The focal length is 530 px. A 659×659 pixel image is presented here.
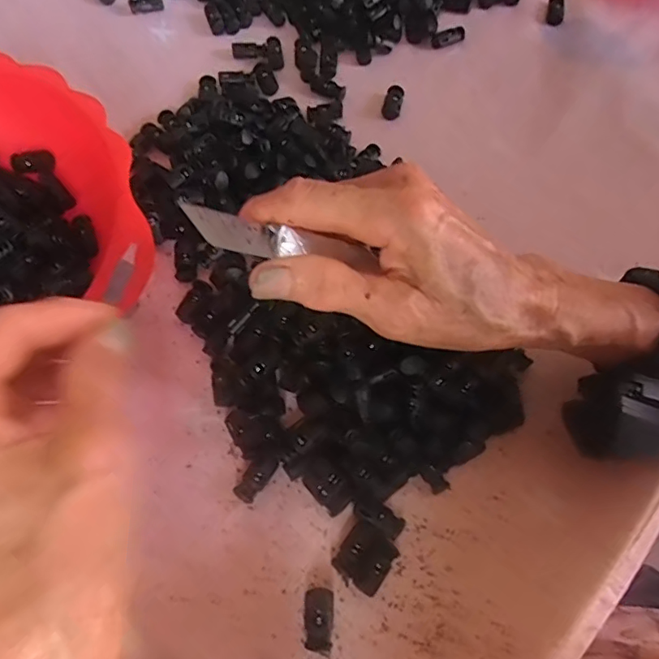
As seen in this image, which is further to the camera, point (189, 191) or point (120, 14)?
point (120, 14)

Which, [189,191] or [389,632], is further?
[189,191]

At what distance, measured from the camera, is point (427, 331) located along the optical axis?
218 mm

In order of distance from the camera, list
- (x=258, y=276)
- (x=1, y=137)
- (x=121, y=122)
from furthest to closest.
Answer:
(x=121, y=122)
(x=1, y=137)
(x=258, y=276)

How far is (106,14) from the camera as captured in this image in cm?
44.5

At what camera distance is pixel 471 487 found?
29.5 centimetres

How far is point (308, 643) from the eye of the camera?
0.837ft

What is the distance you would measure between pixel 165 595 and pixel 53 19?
1.496 feet

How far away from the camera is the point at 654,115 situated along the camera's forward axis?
1.358ft

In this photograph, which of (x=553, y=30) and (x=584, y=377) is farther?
(x=553, y=30)

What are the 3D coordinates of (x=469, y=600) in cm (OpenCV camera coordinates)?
(7.2, 13.9, 27.1)

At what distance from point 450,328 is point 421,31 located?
330mm

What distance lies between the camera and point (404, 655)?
0.259 metres

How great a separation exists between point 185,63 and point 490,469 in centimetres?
37.6

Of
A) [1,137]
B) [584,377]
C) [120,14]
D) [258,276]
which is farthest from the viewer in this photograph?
[120,14]

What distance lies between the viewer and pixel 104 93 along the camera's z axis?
411mm

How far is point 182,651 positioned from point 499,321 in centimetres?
21.6

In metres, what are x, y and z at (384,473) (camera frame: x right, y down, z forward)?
(0.029, 0.076, 0.279)

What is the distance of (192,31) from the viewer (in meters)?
0.437

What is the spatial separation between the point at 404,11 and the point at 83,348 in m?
0.398

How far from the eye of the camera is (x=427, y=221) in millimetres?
205

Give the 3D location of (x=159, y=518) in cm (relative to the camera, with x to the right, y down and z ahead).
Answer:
(-9.1, 10.1, 28.2)

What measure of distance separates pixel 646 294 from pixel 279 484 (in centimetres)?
21.4
